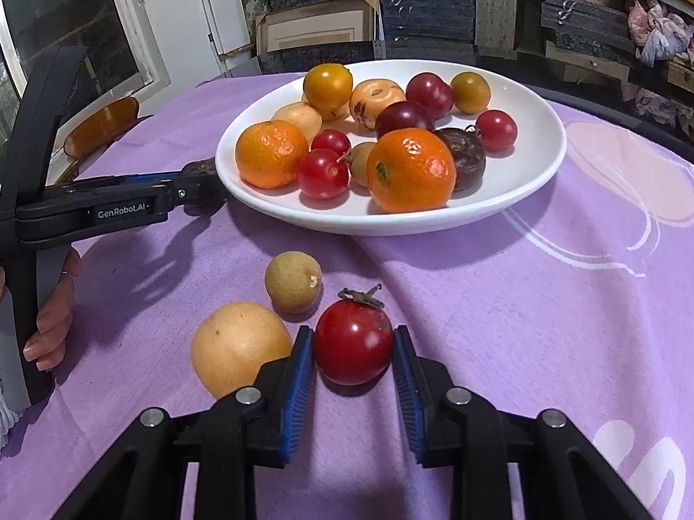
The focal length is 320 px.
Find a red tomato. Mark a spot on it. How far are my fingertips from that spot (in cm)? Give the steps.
Where the fingertips would meet: pixel (354, 345), depth ≈ 12.9 cm
Red tomato: pixel (353, 342), depth ≈ 10.9 cm
Ahead = object depth - fingertip depth = 10.9 - 12.9 = -2.0 cm
Right of the fingertips ≈ -0.1 cm
Down from the fingertips ≈ -0.7 cm
Straight-line distance = √(ahead² + right² + down²) = √((-2.0)² + (-0.1)² + (-0.7)²) = 2.1 cm
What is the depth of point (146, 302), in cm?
17.4
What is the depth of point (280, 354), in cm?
11.9
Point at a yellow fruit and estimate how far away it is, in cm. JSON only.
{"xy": [237, 347], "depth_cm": 11.2}
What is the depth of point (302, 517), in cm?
9.0
